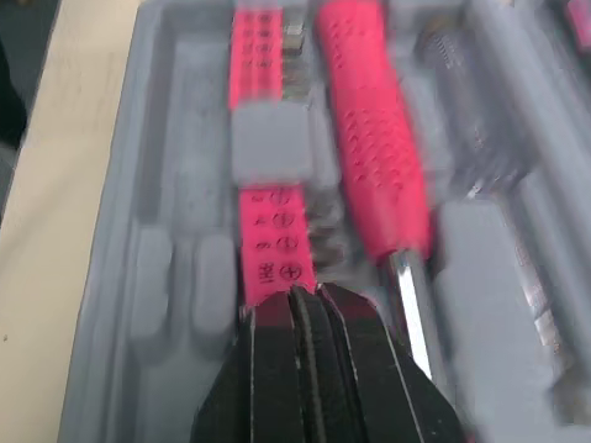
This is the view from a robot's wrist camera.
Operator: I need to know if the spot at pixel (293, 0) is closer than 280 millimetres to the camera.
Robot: Yes.
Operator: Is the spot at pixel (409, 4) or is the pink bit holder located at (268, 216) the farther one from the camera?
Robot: The spot at pixel (409, 4).
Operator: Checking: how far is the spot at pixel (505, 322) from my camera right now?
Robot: 102 millimetres.
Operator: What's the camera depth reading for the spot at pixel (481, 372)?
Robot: 96 millimetres.
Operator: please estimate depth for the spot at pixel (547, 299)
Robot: 108 millimetres.
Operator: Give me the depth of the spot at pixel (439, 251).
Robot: 115 millimetres.
